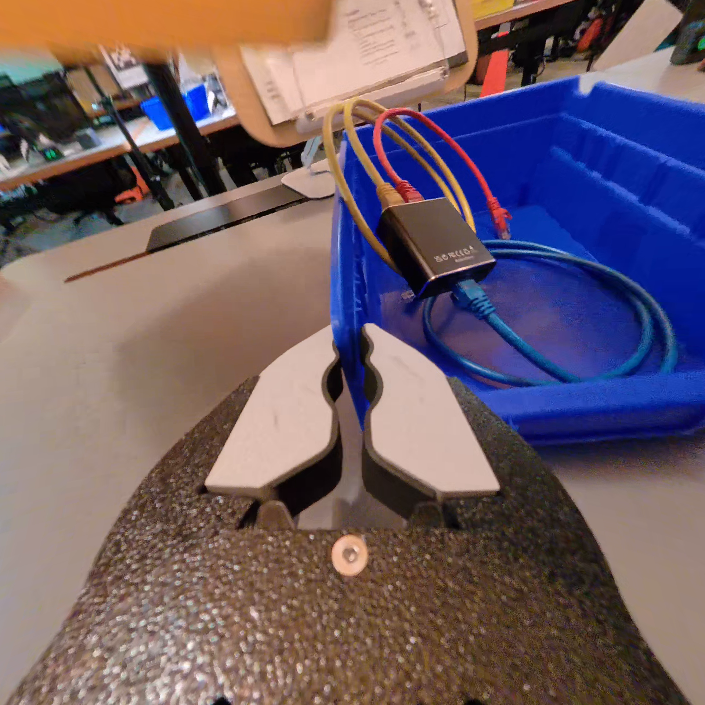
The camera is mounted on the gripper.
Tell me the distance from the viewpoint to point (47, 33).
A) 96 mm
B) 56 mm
A

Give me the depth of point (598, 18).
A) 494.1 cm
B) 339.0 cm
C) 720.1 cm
B

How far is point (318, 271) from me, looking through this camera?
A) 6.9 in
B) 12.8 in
B

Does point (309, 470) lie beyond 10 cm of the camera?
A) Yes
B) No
B

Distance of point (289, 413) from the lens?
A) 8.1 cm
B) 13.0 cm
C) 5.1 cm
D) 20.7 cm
A

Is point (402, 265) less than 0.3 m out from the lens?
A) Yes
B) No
A

